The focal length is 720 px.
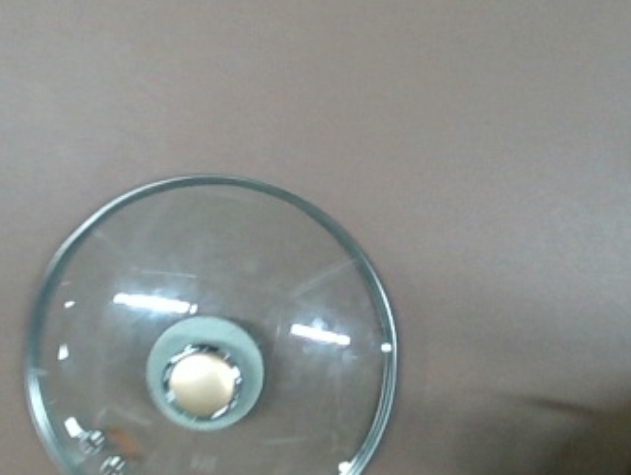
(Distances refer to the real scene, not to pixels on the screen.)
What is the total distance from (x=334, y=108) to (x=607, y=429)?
0.272m

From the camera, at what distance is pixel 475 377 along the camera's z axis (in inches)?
18.93

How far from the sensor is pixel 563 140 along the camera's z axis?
483 mm

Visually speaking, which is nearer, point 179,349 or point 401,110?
point 179,349

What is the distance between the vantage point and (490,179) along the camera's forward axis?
0.479m

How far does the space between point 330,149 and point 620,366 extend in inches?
9.17

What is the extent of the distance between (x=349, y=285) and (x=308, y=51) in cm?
15.3

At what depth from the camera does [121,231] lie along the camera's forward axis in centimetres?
45.6

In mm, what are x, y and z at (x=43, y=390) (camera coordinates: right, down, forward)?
(-178, 100, 454)

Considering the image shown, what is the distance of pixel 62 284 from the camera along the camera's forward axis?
45.4 cm

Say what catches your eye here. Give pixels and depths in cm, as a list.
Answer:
- lid (274, 442): 46.9 cm

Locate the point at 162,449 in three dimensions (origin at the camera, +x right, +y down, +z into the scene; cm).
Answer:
(-10.0, 13.9, 46.3)

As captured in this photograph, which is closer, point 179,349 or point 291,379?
point 179,349

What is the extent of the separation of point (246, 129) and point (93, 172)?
0.103 m

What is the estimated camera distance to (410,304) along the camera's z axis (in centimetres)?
47.6

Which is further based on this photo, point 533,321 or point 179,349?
point 533,321

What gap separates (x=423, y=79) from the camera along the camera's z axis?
0.473 m

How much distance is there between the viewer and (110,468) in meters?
0.460
